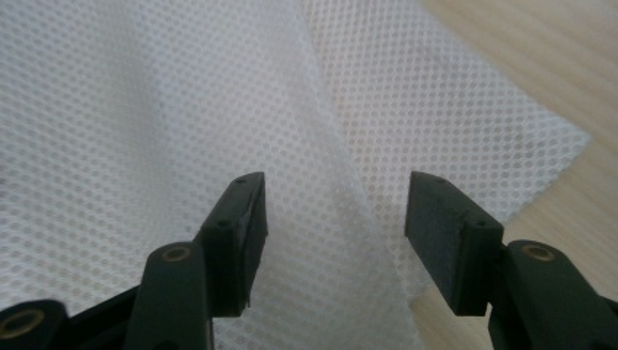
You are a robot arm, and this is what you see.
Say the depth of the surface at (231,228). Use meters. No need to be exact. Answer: 0.07
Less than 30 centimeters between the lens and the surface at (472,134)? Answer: Yes.
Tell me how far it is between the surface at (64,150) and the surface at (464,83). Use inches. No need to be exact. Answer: 7
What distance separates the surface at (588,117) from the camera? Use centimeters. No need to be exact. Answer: 14
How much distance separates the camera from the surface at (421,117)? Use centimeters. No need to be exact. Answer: 15
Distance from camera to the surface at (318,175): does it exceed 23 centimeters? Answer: No.
